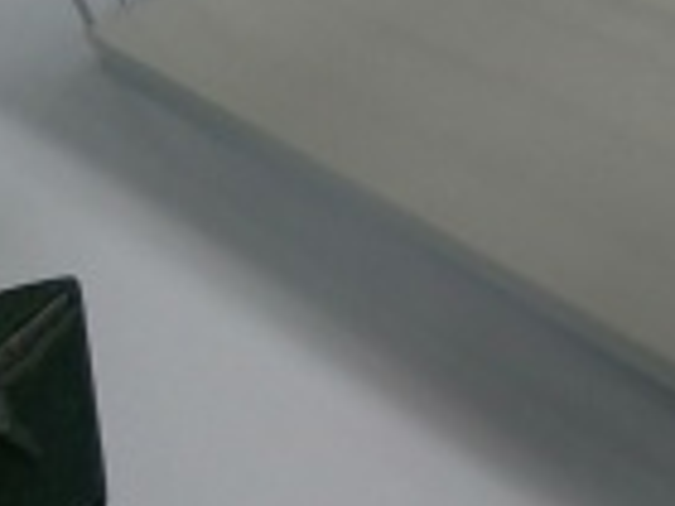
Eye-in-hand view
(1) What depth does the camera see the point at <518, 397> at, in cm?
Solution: approximately 29.1 cm
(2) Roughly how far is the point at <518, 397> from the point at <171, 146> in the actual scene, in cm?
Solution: approximately 17.3 cm
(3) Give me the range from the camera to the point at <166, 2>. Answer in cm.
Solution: approximately 43.2 cm
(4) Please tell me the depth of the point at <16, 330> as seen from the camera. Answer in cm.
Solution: approximately 8.4 cm
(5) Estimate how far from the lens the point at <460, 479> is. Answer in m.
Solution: approximately 0.279 m
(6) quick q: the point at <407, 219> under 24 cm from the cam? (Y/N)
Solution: N
